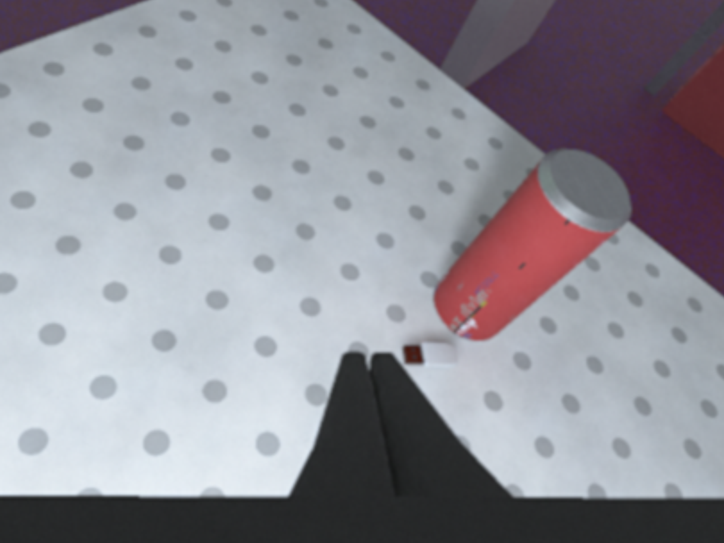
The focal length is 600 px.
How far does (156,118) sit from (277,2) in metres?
0.188

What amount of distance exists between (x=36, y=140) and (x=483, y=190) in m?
0.327

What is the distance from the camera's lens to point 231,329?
350 millimetres

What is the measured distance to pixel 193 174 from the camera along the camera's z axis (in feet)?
1.319

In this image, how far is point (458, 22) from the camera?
82.72 inches

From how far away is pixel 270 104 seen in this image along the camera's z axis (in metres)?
0.462

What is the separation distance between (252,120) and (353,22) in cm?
17.3

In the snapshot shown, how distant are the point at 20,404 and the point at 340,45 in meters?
0.388

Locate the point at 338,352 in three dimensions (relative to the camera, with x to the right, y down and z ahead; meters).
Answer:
(-0.015, 0.050, 0.366)

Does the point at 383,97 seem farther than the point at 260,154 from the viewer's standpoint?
Yes

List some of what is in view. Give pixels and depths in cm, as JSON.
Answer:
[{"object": "USB stick", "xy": [431, 356], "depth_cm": 37.8}, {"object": "can", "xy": [531, 243], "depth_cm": 32.1}]

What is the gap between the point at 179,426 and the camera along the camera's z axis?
0.310m

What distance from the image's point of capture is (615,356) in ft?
1.444

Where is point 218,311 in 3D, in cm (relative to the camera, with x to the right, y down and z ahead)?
(-8.6, 2.4, 35.4)

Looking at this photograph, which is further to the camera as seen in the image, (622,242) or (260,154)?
(622,242)

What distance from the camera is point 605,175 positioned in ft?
1.049

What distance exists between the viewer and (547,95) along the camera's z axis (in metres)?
2.036
